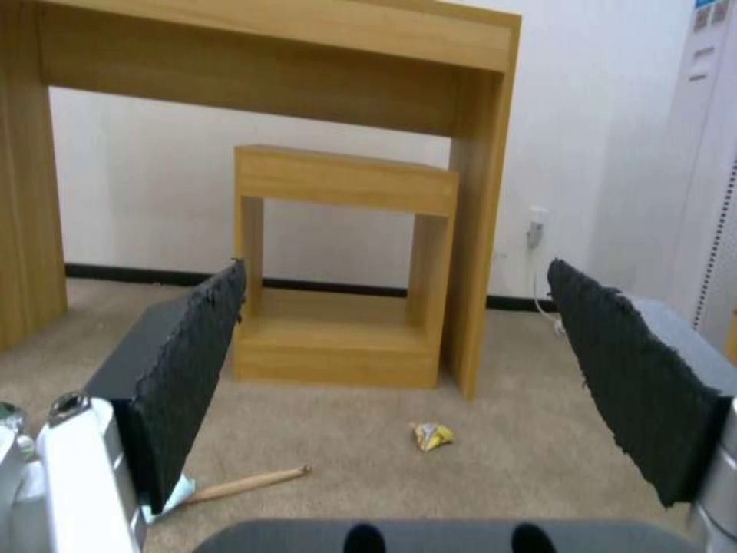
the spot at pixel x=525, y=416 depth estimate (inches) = 41.2
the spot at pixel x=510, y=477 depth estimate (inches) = 32.8
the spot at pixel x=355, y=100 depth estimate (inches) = 48.7
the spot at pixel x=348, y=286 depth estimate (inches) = 64.9
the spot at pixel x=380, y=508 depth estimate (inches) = 28.7
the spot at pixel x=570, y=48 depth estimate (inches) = 62.2
